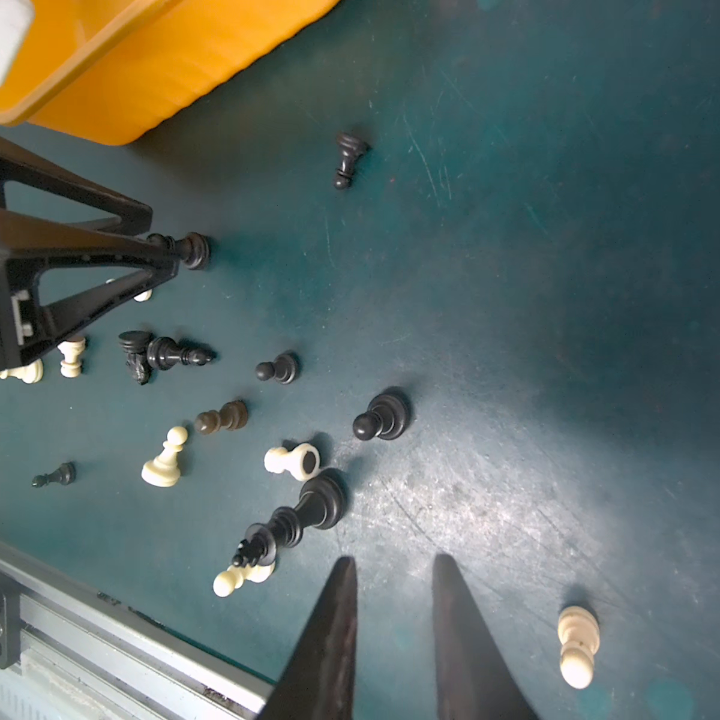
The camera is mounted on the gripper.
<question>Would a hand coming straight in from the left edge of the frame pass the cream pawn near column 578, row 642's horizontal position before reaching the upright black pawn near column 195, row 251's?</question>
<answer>no</answer>
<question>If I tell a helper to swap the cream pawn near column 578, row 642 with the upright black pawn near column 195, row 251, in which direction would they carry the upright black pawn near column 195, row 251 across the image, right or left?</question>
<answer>right</answer>
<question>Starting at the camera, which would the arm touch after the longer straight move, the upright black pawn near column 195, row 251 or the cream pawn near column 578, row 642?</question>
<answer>the upright black pawn</answer>
